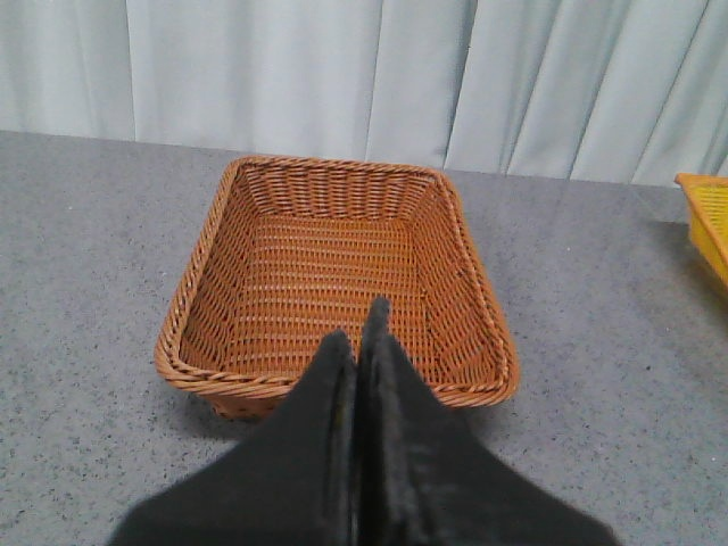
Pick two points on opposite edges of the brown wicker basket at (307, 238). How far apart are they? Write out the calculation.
Physical size ≈ 24.7 cm
Opposite edges: (178, 289), (485, 275)
Apparent size = √((485 − 178)² + (289 − 275)²) = 307 px
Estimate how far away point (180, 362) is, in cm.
35.1
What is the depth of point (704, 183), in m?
0.662
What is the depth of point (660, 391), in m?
0.474
